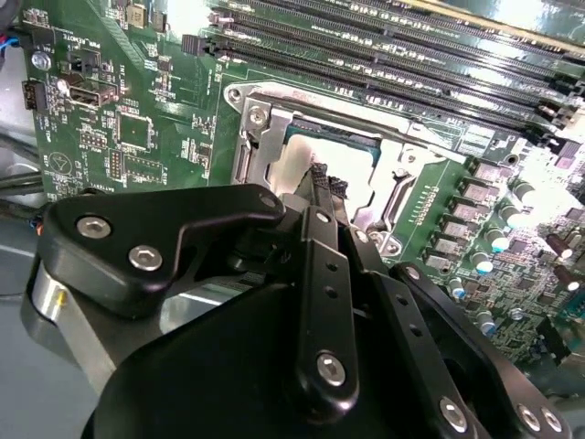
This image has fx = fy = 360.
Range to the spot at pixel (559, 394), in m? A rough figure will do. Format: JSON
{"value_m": 0.19}
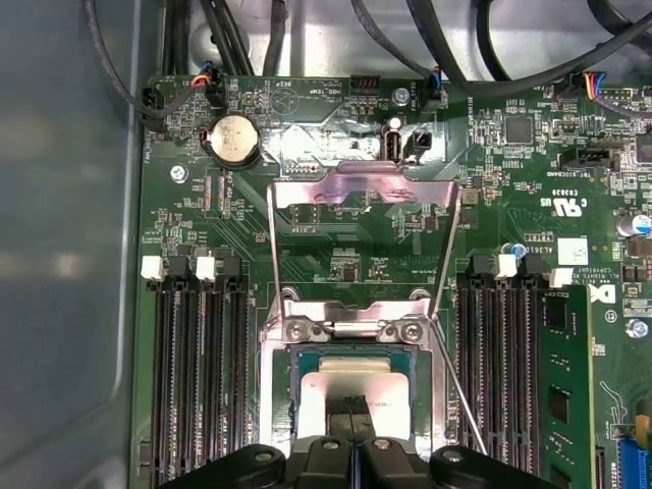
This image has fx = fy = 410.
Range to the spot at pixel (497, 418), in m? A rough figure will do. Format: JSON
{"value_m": 0.16}
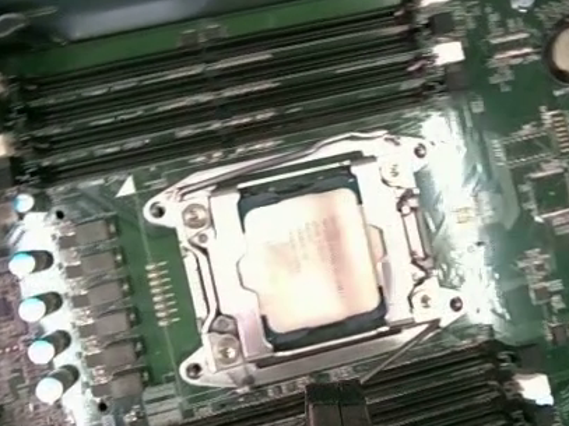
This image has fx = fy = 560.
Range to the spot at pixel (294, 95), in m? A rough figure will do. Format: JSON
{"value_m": 0.19}
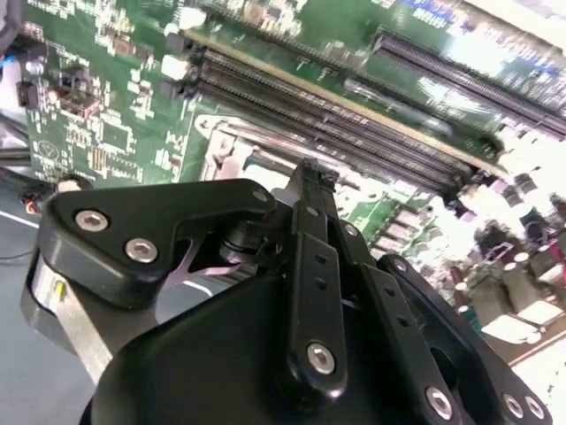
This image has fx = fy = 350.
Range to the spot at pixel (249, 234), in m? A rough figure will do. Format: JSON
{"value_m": 0.11}
